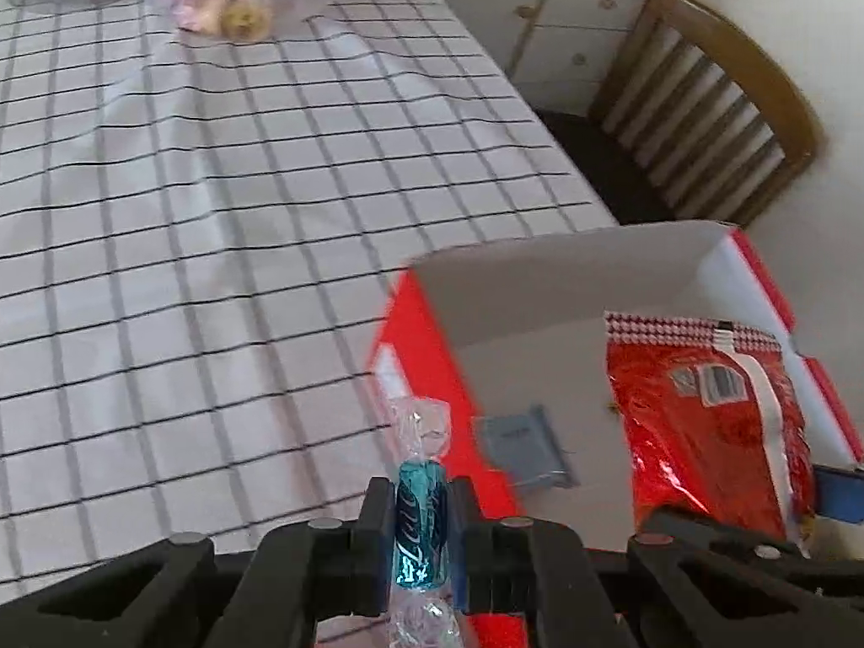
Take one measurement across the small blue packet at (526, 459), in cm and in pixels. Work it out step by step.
Real span ≈ 5.3 cm
Edges: (506, 414), (540, 490)
Span in the image = sqrt((540 - 506)^2 + (490 - 414)^2) = 83 px
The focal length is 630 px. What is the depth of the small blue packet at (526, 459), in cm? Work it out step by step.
Distance = focal length * real span / span in the image = 630 * 5.3 / 83 = 40.2 cm
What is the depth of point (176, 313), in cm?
39.7
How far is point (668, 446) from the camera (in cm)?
18.7
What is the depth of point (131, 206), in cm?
43.5
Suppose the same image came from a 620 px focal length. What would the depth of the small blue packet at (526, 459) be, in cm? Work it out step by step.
Distance = focal length * real span / span in the image = 620 * 5.3 / 83 = 39.6 cm
